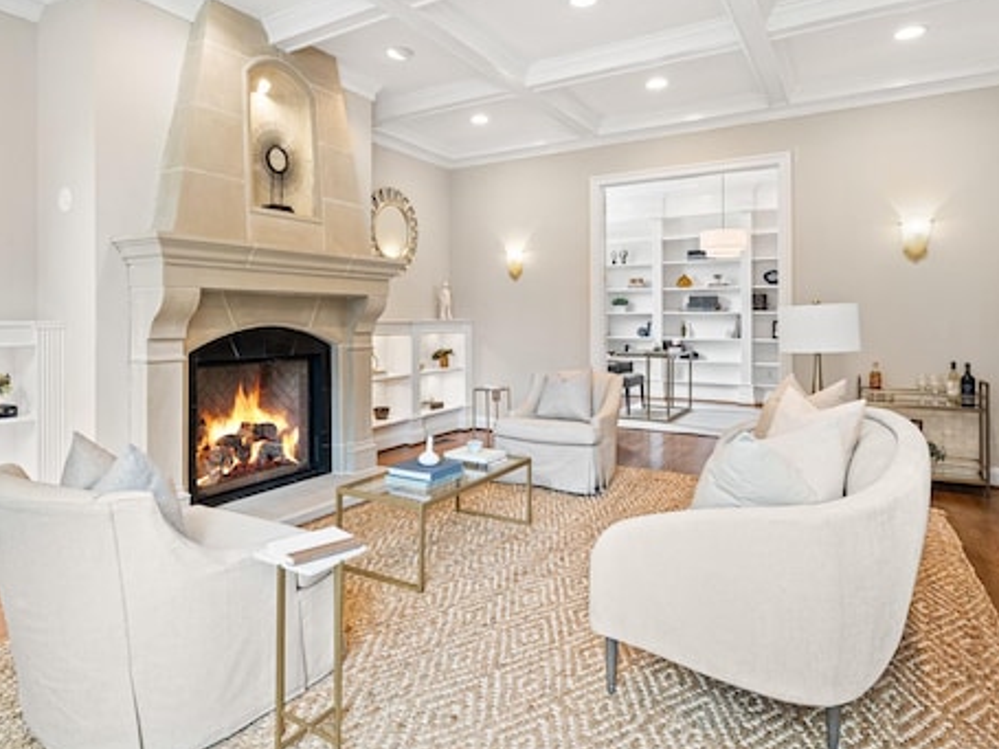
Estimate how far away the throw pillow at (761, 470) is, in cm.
193.5
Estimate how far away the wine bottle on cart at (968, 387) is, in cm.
460.9
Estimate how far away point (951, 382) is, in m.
4.664
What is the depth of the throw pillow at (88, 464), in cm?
205.5
